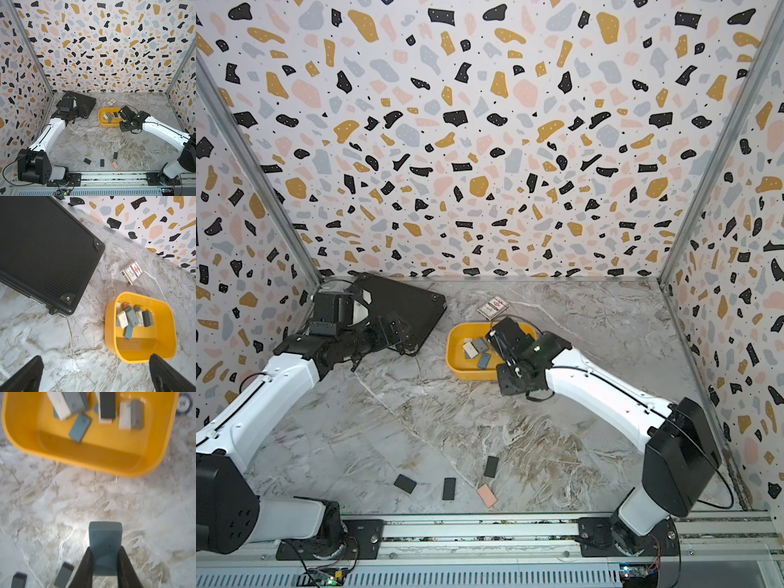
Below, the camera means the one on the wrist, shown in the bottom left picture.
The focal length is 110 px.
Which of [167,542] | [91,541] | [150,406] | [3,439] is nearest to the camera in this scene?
[91,541]

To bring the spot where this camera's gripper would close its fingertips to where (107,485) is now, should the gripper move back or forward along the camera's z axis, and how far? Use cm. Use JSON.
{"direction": "forward", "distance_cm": 13.0}

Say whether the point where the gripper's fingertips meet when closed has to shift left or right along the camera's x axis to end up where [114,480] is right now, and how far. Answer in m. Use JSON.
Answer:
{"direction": "right", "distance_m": 0.028}

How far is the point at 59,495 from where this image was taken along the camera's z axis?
236 millimetres

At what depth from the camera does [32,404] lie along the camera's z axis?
8.25 inches

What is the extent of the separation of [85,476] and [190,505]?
219 mm

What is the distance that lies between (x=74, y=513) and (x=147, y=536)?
15.8 centimetres

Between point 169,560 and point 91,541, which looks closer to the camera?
point 91,541

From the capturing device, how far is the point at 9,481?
9.61 inches

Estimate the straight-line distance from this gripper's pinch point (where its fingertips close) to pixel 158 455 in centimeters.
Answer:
13.7

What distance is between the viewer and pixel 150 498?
0.714 feet

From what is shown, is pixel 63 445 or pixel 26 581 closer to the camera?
pixel 63 445

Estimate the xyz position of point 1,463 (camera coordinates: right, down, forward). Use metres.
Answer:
(-0.199, -0.052, 0.244)

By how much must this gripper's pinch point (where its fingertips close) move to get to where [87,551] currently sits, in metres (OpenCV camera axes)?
(-0.015, -0.006, -0.009)

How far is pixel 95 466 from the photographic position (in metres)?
0.16

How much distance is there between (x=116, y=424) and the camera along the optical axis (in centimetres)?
21.2

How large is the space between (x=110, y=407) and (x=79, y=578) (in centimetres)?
20.9

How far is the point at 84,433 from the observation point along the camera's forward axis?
21.3 centimetres

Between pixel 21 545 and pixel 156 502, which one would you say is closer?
pixel 156 502

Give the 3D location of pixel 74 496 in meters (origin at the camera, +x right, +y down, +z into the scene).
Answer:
(-0.048, 0.013, 0.233)

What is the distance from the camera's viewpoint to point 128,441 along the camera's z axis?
21.1 cm

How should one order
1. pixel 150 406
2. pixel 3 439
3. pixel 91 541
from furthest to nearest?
pixel 3 439
pixel 150 406
pixel 91 541

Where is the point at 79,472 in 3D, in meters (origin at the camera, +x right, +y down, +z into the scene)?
(-0.037, -0.034, 0.229)

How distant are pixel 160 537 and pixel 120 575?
18.7cm

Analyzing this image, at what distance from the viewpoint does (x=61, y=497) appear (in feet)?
0.77

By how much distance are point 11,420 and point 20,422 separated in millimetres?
17

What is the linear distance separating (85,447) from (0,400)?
0.645 feet
